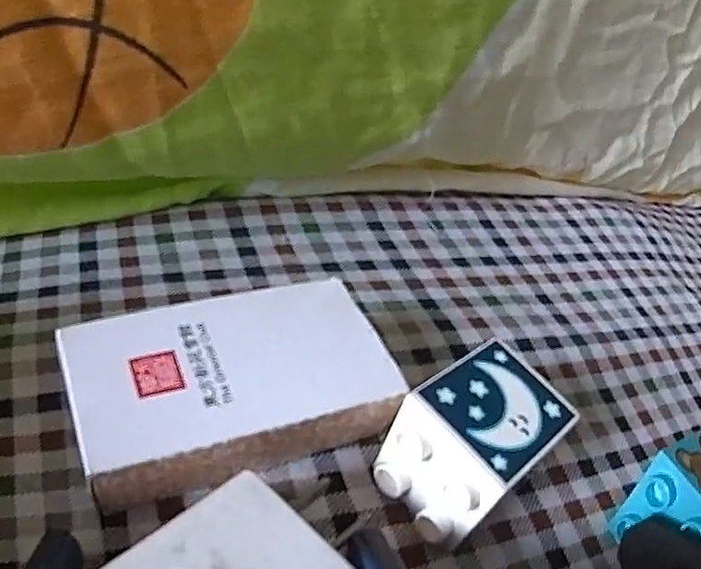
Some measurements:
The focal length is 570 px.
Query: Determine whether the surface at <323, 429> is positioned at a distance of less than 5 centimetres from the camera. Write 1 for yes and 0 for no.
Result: 0
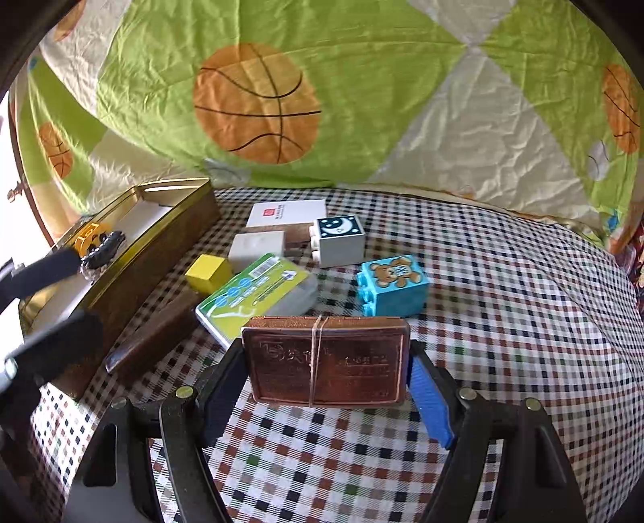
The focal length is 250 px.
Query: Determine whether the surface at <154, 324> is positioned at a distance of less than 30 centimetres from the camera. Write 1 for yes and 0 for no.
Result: 1
